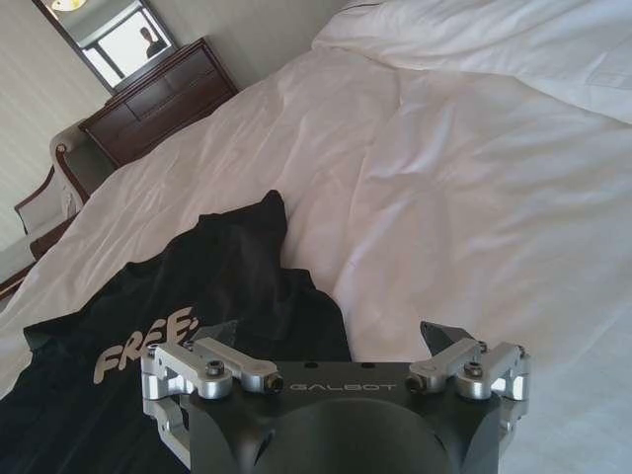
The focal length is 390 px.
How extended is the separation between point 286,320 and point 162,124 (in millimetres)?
3036

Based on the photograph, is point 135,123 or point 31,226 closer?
point 135,123

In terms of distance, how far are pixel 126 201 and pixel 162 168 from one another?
150mm

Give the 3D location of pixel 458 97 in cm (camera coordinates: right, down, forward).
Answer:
(20.1, -19.6, 52.6)

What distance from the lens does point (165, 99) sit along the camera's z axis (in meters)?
2.921

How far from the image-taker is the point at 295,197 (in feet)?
1.945

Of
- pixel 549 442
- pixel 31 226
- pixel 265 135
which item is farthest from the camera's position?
pixel 31 226

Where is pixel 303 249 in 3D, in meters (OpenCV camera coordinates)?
(-0.010, 0.011, 0.471)

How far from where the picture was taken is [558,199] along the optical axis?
314 mm

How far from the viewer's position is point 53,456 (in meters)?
0.407

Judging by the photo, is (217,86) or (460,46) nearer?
(460,46)

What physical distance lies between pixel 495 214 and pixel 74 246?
1080mm

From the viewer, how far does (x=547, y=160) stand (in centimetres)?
35.5

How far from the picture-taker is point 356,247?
40.6 centimetres

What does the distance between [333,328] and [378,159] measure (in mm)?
243

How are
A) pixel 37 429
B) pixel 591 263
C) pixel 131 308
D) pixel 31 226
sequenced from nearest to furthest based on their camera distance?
1. pixel 591 263
2. pixel 37 429
3. pixel 131 308
4. pixel 31 226

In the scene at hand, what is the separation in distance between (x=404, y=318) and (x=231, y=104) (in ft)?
4.337

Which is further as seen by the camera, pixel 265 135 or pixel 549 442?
pixel 265 135

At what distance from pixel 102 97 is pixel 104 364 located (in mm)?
3445

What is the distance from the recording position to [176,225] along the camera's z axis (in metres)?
0.742

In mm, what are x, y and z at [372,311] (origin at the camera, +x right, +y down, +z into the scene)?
(53, 62, 338)

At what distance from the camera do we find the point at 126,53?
10.271 feet

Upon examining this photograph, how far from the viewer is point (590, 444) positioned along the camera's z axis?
0.638 feet
